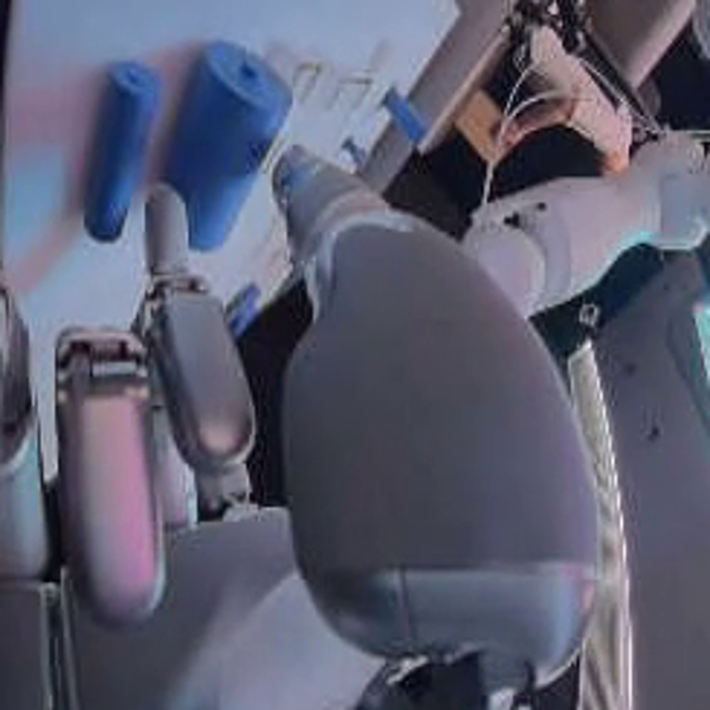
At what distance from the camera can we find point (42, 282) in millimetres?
110

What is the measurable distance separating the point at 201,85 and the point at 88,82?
37 millimetres

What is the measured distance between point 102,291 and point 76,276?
0.88 inches

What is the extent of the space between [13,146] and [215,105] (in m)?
0.060

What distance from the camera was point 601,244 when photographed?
416 millimetres

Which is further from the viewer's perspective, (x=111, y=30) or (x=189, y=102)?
(x=189, y=102)

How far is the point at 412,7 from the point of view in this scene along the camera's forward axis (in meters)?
0.216

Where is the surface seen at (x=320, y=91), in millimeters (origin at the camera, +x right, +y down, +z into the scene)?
(-12, -95, 162)

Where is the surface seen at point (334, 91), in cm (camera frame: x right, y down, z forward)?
(-0.6, -10.0, 17.0)

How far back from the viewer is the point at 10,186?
0.240 ft

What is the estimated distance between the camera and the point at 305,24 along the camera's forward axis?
0.457ft

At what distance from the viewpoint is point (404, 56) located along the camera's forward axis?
0.264 metres

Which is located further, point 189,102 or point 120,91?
point 189,102

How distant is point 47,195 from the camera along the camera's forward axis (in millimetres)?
88

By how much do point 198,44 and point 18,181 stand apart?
0.066 metres

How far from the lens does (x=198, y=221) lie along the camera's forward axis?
0.131m

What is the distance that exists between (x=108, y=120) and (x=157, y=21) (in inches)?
1.08

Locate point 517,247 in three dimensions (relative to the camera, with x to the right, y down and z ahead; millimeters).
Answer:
(177, -86, 406)

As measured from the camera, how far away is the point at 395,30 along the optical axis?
218 mm

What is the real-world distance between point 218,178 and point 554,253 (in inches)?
15.65
